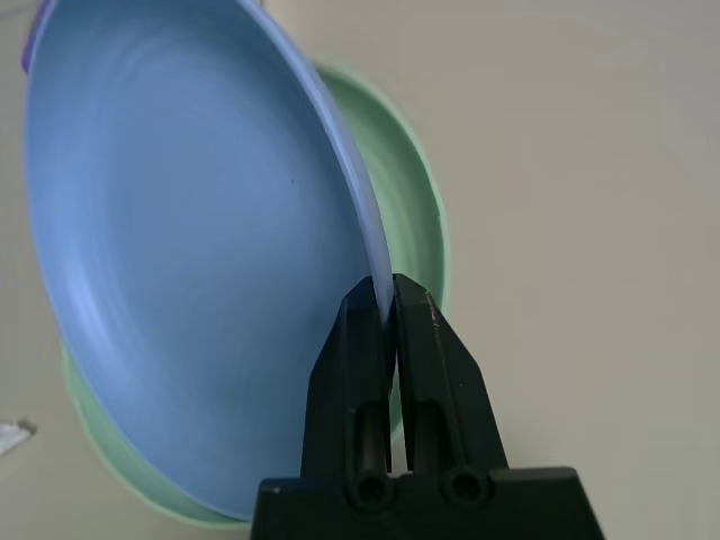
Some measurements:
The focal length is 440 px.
From the camera, how far is the spot at (285, 164)? Report lengths in cm. Use a full sentence.
The distance between the lens and the spot at (285, 164) is 13.8 cm.

8 cm — is the spot at (692, 424) closer than that to the camera?
no

I'd like the distance from the camera to the spot at (630, 179). Report lengths in cm. Use a full sentence.
The depth at the spot at (630, 179) is 20.1 cm.

Is the spot at (122, 86) nearer than 34 cm to the camera or not?
yes

Along the viewing direction, how far away is the spot at (532, 438)? Report lengths in cm. Use a full sentence.
The spot at (532, 438) sits 17.7 cm from the camera.

